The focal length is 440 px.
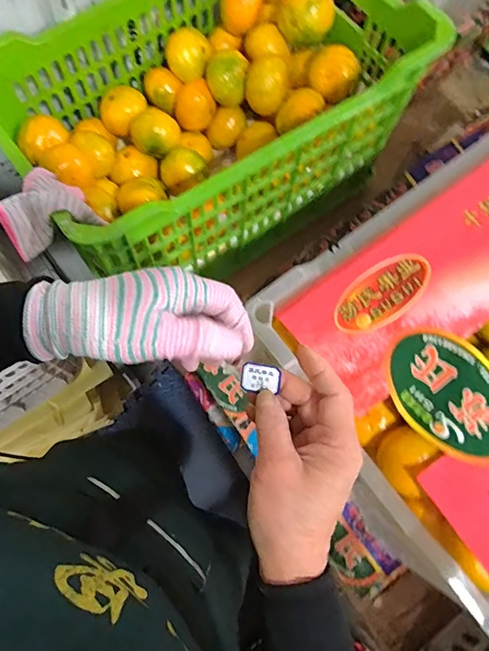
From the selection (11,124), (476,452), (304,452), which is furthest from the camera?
(11,124)

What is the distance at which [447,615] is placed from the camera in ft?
1.830

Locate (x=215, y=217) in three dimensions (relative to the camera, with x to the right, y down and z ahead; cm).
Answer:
(-3.6, -12.7, 52.5)

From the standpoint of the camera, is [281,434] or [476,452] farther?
[476,452]

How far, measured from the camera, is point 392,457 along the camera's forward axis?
414 millimetres

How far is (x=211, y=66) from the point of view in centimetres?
60.1

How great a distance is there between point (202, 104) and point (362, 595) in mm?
675

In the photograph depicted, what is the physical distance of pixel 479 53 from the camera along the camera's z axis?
81.3 centimetres

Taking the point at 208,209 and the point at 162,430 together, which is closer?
the point at 208,209

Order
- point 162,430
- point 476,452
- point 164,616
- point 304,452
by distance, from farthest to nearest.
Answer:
1. point 162,430
2. point 476,452
3. point 304,452
4. point 164,616

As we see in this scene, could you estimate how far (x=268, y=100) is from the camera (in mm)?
594

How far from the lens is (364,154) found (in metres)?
0.644

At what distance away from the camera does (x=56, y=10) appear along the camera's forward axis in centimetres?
51.3

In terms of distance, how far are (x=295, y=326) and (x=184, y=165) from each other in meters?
0.302

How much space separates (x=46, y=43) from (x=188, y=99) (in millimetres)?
191

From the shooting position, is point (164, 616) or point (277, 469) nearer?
point (164, 616)

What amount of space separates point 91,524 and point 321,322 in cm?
25.8

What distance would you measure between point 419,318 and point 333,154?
269 millimetres

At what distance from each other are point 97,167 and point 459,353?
1.628 feet

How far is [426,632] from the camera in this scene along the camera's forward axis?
0.551 meters

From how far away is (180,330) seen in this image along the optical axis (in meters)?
0.262

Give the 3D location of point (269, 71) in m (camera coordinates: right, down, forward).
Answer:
(0.029, -0.325, 0.583)

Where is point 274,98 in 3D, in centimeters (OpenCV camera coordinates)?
(3.6, -29.6, 59.2)
